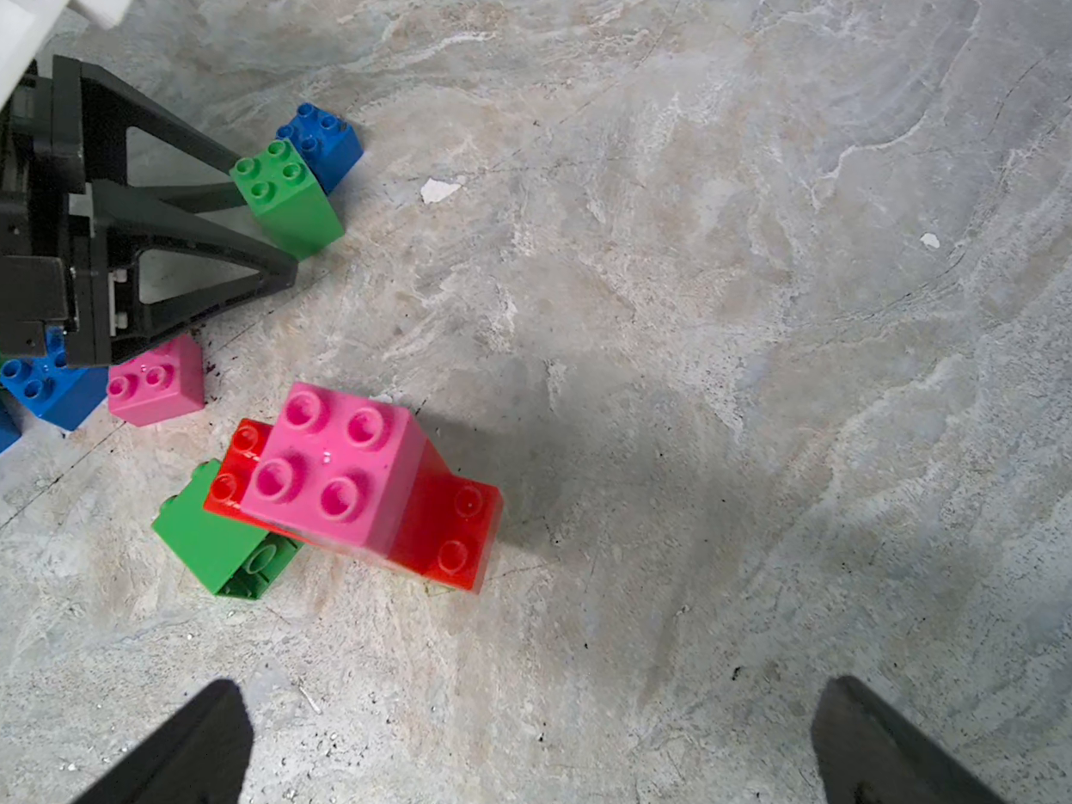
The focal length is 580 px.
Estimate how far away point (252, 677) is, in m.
0.227
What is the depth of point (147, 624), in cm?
23.5
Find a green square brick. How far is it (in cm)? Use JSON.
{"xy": [219, 546], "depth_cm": 21.4}
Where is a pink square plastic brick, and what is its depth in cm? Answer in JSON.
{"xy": [333, 478], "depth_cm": 13.0}
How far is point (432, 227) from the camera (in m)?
0.303
